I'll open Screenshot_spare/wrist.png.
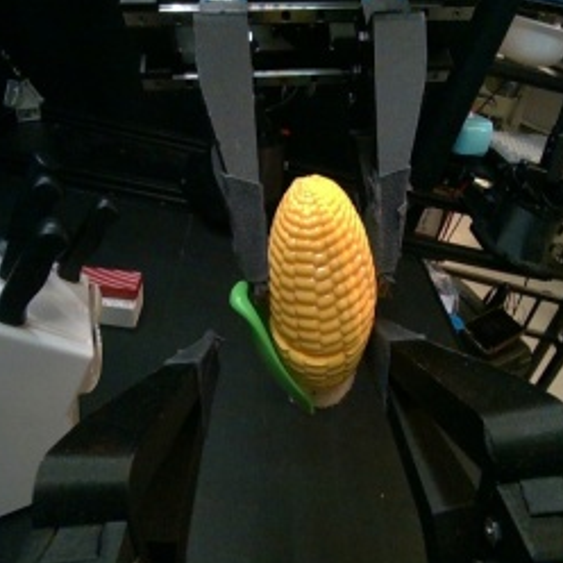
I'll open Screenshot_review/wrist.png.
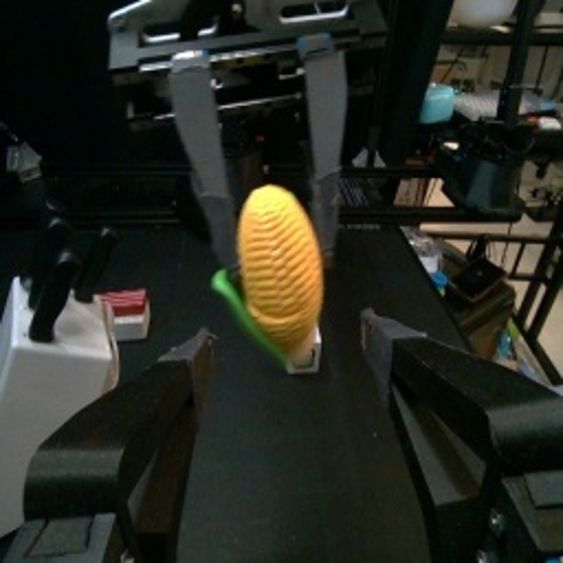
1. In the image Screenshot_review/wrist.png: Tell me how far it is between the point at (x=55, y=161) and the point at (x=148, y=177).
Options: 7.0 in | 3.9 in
7.0 in
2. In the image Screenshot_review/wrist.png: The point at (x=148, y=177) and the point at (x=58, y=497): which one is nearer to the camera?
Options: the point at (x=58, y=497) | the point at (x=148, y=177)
the point at (x=58, y=497)
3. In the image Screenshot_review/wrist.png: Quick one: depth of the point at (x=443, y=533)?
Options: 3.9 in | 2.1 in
3.9 in
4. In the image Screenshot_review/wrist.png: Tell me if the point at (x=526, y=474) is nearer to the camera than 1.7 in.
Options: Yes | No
No
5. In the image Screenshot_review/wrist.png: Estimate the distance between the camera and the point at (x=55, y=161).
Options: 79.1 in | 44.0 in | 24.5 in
24.5 in
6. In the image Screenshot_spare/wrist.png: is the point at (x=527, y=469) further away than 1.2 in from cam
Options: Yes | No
Yes
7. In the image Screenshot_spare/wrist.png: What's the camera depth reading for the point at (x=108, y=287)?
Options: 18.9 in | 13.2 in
13.2 in
